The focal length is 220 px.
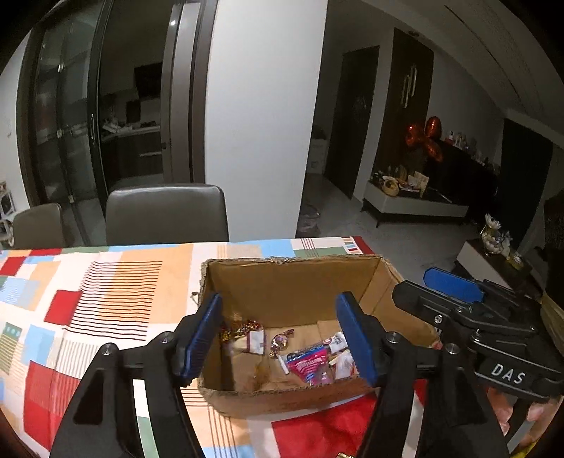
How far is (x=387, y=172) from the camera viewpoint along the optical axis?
216.2 cm

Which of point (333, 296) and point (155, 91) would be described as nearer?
point (333, 296)

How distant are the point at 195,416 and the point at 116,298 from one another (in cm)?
27.0

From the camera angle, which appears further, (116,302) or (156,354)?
(116,302)

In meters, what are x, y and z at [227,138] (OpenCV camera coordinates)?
(-0.280, -0.544, 1.049)

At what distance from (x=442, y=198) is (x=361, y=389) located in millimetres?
3039

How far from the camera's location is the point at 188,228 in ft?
1.75

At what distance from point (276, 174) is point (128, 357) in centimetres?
125.2

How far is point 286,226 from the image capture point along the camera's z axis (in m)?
1.48

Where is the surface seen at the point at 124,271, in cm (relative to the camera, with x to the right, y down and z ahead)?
(-34.1, 7.0, 38.5)

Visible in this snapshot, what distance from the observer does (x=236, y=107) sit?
957 millimetres

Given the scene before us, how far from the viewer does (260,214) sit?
54.24 inches

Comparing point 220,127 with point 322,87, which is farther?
point 322,87

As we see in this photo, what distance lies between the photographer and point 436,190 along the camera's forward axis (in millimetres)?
2369

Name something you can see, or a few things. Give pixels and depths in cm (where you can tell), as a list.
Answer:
- open cardboard box (293, 282): 26.6 cm
- small wrapper (344, 455)
- colourful tablecloth (106, 289): 33.5 cm
- pink packet (310, 365): 25.3 cm

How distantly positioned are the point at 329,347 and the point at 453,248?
8.769 feet

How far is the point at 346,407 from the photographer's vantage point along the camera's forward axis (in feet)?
0.74

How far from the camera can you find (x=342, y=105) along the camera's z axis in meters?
2.62
